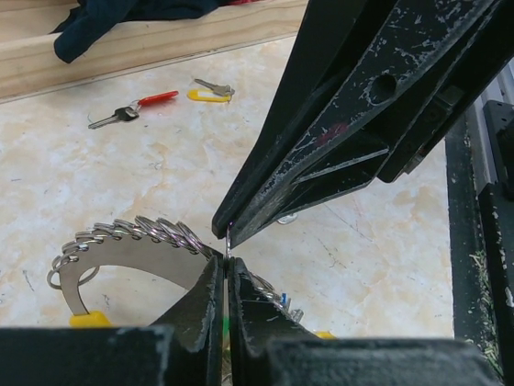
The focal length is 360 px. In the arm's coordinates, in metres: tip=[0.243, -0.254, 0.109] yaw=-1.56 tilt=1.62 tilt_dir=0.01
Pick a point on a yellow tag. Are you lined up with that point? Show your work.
Yellow tag: at (196, 94)
Spot straight below the gripper: (227, 267)
Error right in the picture: about -0.032 m
Error up in the picture: about 0.303 m
Picture right, in the arm's axes = (cos(yaw), sin(yaw)) = (cos(-1.56), sin(-1.56)) = (0.011, -1.000)
Picture up, in the arm's axes = (-sin(yaw), cos(yaw)) = (1.000, 0.011)
Move = error right * picture right + error up * picture up = -0.032 * (0.011, -1.000) + 0.303 * (1.000, 0.011) = (0.303, 0.035) m
New position = tip + move = (0.243, -0.254) + (0.303, 0.035) = (0.546, -0.219) m
Length of the move = sqrt(0.303^2 + 0.035^2) = 0.305 m
Lined up (within 0.02 m)? 0.305 >= 0.02, so no
